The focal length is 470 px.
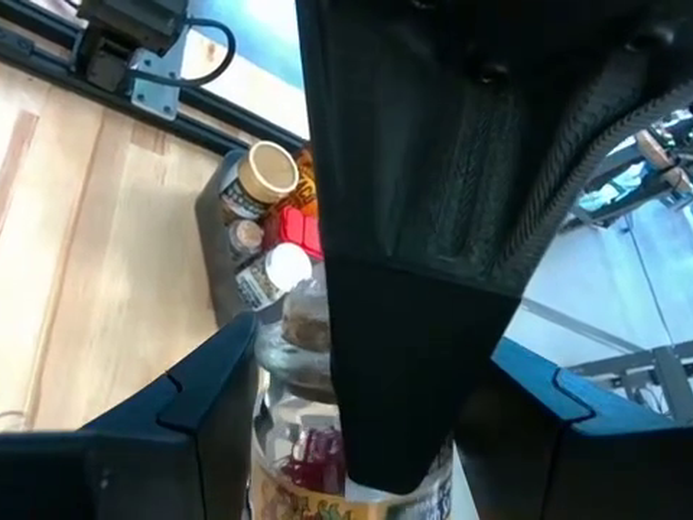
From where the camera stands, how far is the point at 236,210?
1.578 ft

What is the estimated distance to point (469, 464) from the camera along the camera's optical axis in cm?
8.8

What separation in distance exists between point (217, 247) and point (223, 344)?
0.418 metres

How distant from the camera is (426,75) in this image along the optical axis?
0.062 m

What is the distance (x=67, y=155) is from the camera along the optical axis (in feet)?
1.453

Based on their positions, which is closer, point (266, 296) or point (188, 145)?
point (266, 296)

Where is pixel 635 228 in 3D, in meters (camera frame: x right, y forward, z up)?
(2.570, 4.381, 0.278)

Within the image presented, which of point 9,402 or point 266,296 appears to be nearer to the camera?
point 9,402

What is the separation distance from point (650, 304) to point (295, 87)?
4.458 metres

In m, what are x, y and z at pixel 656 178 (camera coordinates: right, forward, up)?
(2.037, 3.250, 0.540)

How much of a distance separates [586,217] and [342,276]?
3914 mm

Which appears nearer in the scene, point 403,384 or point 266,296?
point 403,384

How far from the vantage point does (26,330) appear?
0.365 m

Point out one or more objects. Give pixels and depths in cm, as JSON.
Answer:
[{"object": "jar", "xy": [302, 419], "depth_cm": 8.5}]

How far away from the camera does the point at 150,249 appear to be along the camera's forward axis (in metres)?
0.468

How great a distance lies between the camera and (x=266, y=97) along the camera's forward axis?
0.664m

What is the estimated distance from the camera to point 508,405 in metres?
0.073

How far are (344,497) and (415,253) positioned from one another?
0.148 feet
